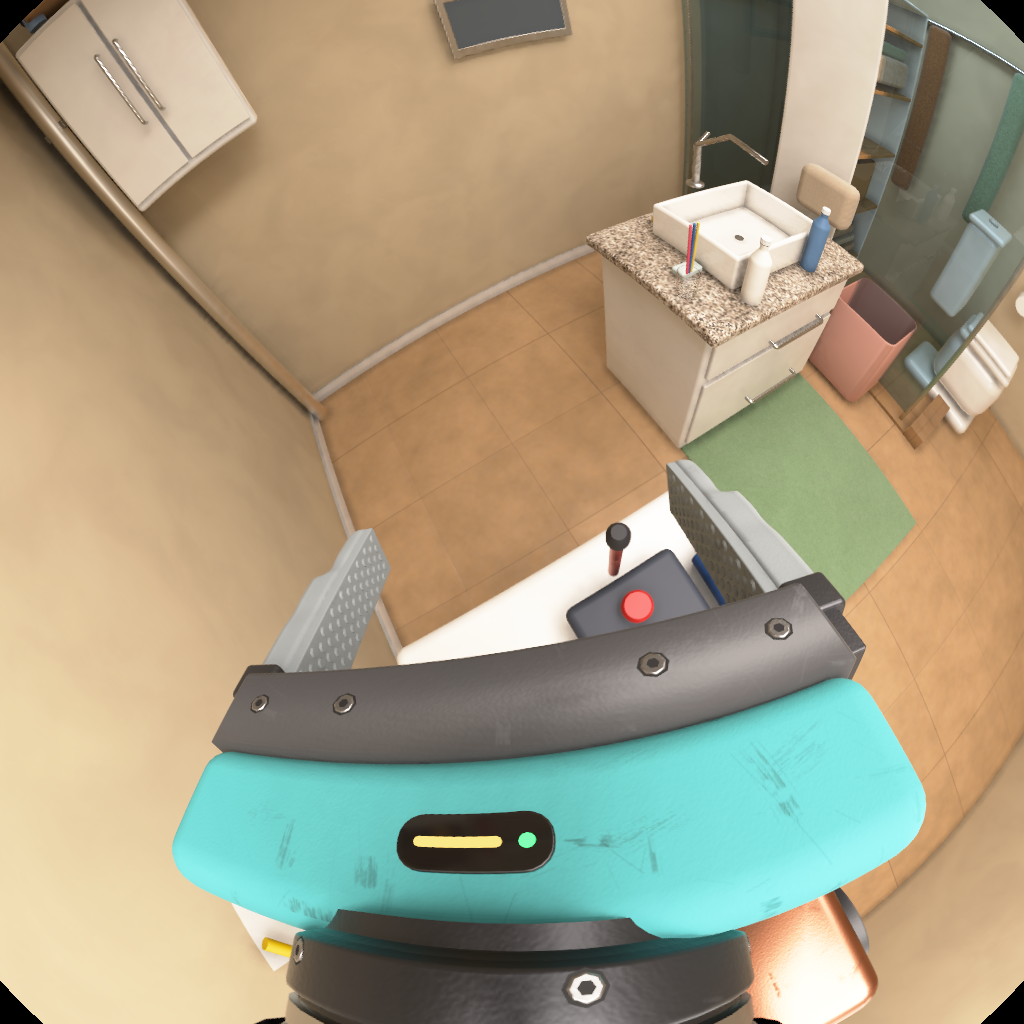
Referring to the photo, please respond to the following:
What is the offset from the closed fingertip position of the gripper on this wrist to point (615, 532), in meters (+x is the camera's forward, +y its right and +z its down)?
(0.242, 0.097, 0.017)

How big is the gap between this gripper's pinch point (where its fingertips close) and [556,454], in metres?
1.556

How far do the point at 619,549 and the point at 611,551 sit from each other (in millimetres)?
39

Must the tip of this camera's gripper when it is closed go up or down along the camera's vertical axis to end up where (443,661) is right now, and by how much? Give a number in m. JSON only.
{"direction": "down", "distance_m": 0.023}

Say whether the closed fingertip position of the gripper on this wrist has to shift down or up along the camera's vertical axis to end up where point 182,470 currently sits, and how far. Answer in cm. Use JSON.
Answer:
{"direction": "up", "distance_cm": 10.6}

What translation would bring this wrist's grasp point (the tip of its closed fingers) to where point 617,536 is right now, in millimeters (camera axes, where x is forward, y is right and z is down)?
(240, 99, 21)

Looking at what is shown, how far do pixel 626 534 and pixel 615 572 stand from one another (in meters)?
0.156

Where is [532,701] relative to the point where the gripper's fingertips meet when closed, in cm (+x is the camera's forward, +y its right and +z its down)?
(-9.7, 0.0, 2.4)

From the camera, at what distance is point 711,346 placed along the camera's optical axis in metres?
0.951

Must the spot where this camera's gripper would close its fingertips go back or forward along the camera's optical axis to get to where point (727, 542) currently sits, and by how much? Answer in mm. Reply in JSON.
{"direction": "back", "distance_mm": 58}

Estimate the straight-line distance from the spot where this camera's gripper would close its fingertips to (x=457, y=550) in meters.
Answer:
1.496

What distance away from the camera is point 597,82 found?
3.777 feet

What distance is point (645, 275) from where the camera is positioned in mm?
1040

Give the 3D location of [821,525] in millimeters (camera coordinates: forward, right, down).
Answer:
(1328, 1212, 53)

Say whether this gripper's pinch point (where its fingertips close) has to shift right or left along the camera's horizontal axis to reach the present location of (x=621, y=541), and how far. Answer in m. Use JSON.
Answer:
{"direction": "right", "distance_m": 0.102}

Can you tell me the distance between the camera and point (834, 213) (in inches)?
35.97

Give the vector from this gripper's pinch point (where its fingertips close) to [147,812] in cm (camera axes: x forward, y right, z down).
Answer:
(15.9, -51.1, 41.7)

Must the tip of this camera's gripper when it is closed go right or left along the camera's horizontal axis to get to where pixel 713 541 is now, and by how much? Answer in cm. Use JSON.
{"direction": "right", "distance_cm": 5.2}

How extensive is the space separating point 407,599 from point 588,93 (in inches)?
94.85

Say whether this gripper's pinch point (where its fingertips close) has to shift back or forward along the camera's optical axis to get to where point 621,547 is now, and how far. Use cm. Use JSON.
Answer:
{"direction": "forward", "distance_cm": 24.5}
